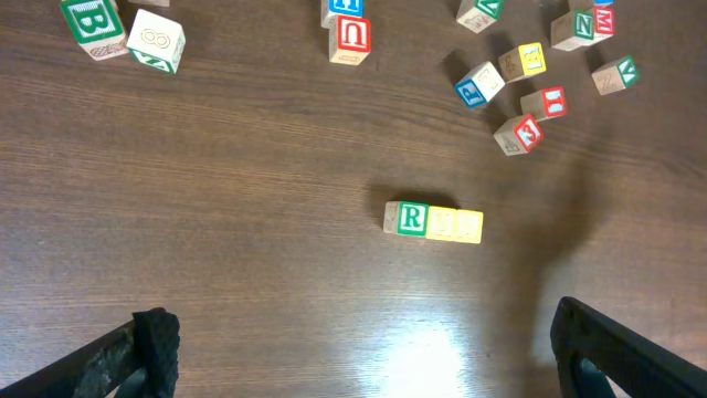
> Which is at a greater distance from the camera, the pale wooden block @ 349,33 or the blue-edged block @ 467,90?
The blue-edged block is further.
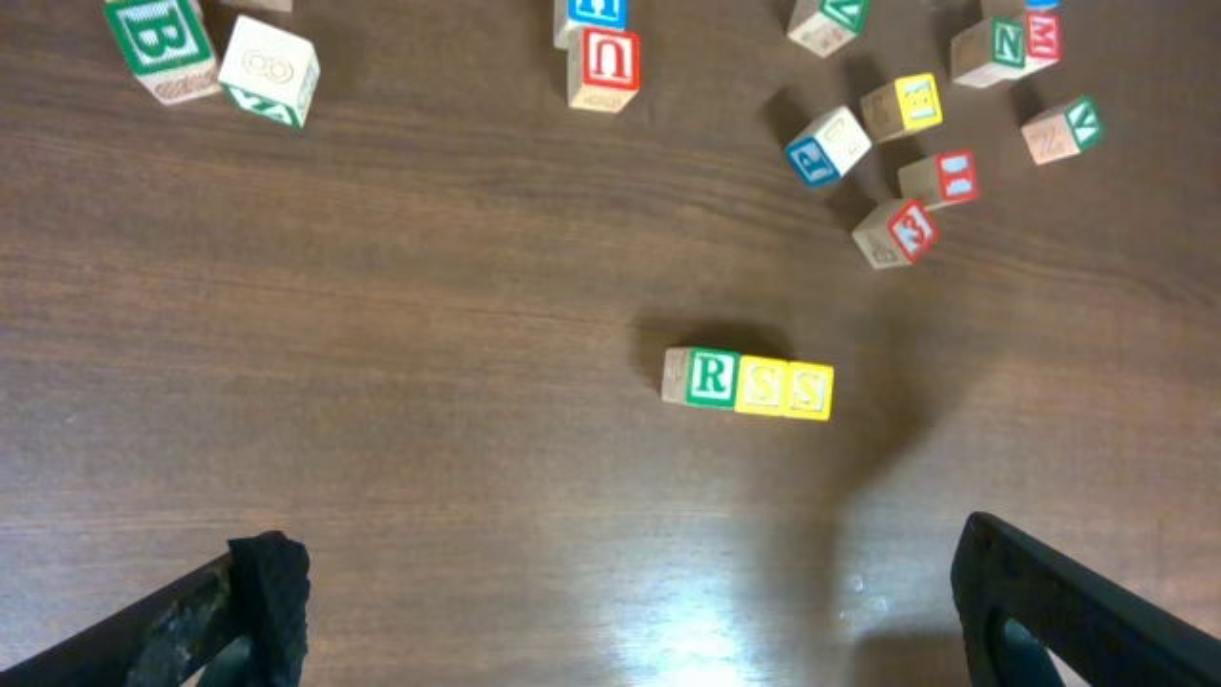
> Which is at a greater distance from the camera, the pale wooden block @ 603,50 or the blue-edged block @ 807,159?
The blue-edged block is further.
